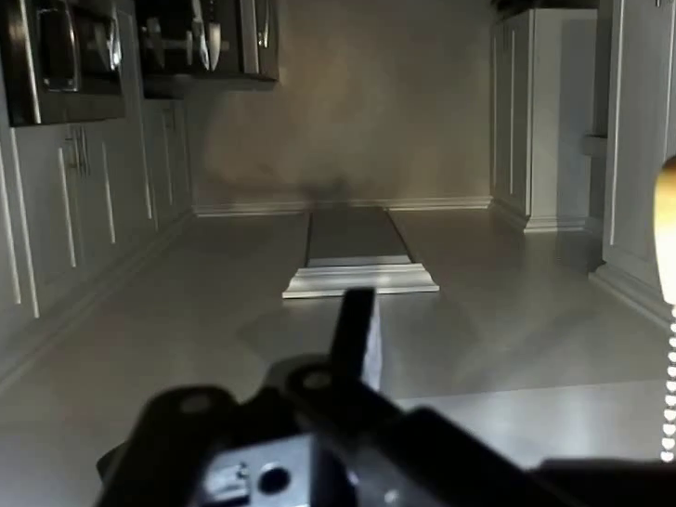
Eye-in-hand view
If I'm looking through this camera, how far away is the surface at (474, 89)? Looks like 3.84 meters.
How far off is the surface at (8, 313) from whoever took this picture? 1.76 meters, roughly.
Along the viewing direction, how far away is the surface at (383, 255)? Close to 2.43 meters.
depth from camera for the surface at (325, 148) It's 3.81 meters away.
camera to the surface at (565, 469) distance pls About 0.10 meters from the camera.
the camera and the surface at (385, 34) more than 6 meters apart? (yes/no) No.
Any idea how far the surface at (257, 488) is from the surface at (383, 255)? It's about 2.32 meters.
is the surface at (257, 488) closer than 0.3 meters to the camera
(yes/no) Yes.
